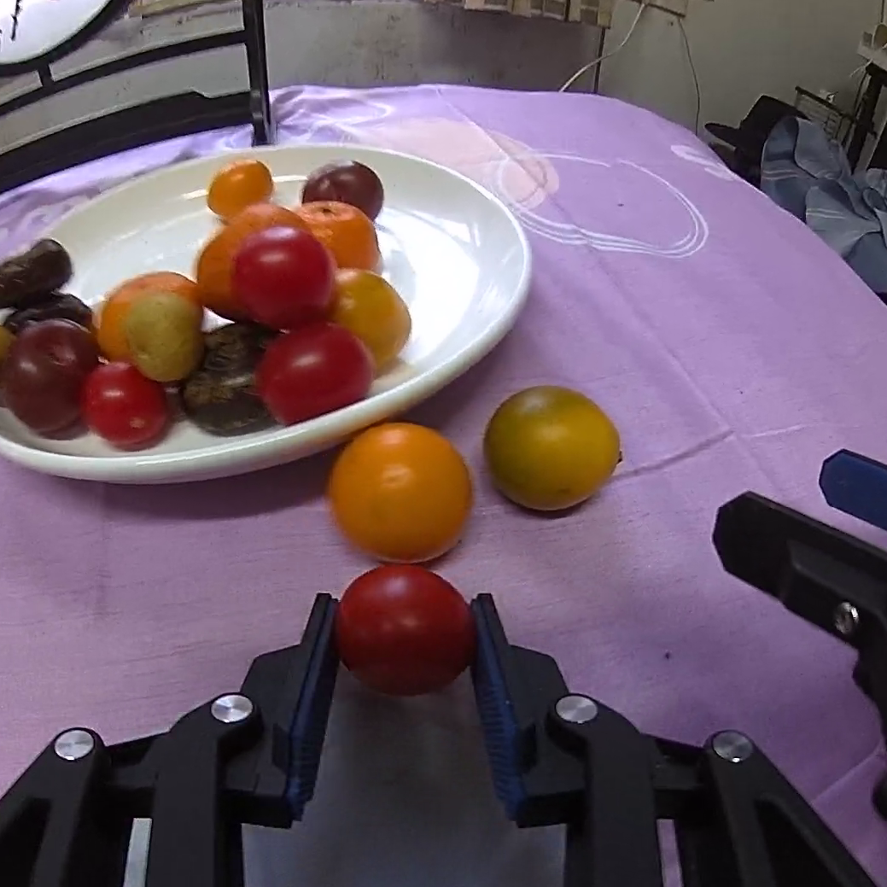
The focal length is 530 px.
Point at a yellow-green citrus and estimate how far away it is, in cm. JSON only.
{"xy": [551, 448], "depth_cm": 14.2}
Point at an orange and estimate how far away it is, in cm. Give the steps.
Pixel: (401, 491)
Edge pixels: (331, 470), (469, 516)
Size in the image = √((469 - 331)² + (516 - 470)²) = 145 px
Real size ≈ 3.7 cm
Depth = focal length · real size / size in the image = 530 · 3.7 / 145 = 13.5 cm
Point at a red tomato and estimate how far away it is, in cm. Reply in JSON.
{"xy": [405, 629], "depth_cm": 10.1}
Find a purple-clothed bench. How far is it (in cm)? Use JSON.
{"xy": [709, 330], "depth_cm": 21.6}
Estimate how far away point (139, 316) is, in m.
0.136
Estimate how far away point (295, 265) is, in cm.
13.1
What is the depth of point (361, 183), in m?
0.220
